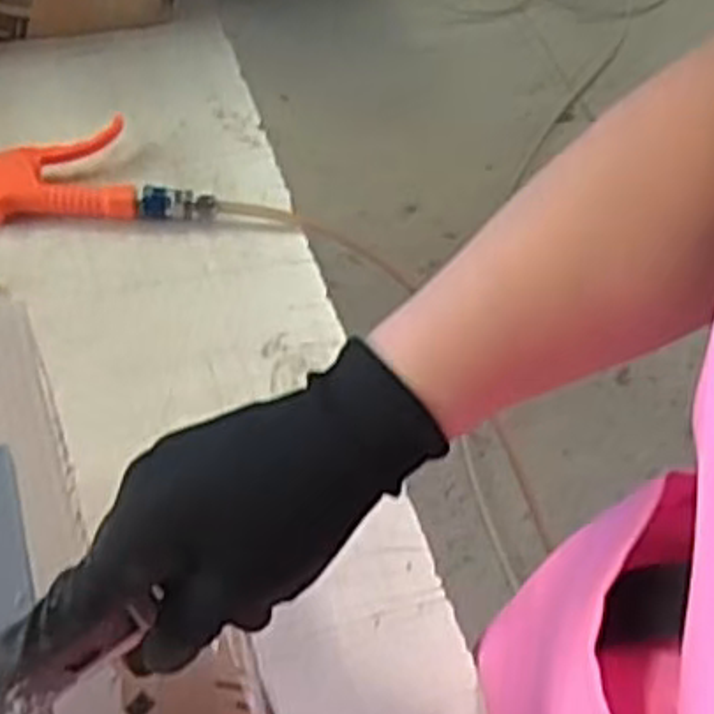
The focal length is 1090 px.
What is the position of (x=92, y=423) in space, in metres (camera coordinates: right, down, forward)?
(-0.165, 0.042, 0.673)

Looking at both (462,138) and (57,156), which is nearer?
(57,156)

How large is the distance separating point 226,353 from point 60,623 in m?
0.369

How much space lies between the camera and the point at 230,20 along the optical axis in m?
1.971

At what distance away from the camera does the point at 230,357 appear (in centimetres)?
72.4

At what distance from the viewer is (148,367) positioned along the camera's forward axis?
0.713m

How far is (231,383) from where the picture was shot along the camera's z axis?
71.1cm

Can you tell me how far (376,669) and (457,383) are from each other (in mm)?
288

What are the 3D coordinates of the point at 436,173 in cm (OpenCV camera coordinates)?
(12.6, -29.0, 174.4)

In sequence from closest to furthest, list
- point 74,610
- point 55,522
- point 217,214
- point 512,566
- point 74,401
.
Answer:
point 74,610 < point 55,522 < point 74,401 < point 217,214 < point 512,566

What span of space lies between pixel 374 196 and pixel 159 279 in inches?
40.36

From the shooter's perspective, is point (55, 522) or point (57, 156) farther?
point (57, 156)

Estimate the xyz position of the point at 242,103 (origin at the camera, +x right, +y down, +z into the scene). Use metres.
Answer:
(-0.090, -0.199, 0.866)

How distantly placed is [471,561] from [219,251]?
0.754 m

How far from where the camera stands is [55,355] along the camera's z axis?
0.702 meters

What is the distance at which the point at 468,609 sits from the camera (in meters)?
1.410

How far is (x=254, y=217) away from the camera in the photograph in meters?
0.789

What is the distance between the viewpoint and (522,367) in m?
0.377

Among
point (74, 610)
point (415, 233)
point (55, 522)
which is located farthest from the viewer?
point (415, 233)

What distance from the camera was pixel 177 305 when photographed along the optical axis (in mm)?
753

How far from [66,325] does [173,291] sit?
3.13 inches

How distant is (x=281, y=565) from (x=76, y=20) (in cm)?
65.8
